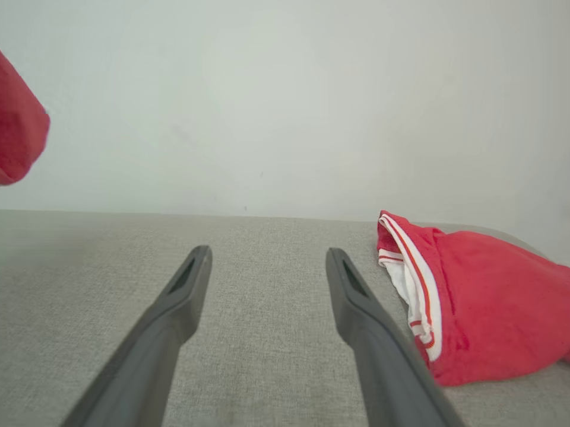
> Compute the norm of the vector from the spot at pixel x=472, y=277 to the spot at pixel x=236, y=220. (Unit: centimetres)
approx. 27.4 cm
> How much is the distance from the spot at pixel x=350, y=169 to the spot at pixel x=522, y=261? (Unit: centimetres)
approx. 39.2 cm
> Estimate the camera's range to the spot at pixel x=307, y=241. (Unit: centimetres)
approx. 34.8 cm
> In this picture, how far from the camera is the spot at pixel x=236, y=220? (Unit: centimetres)
approx. 40.0 cm
> Tell me the distance between the camera and the spot at pixel x=522, y=261. (Unit: centimetres)
approx. 27.1 cm
> Any idea how far the spot at pixel x=548, y=103 is from the spot at pixel x=160, y=272? (Unit: centimetres)
approx. 72.5 cm
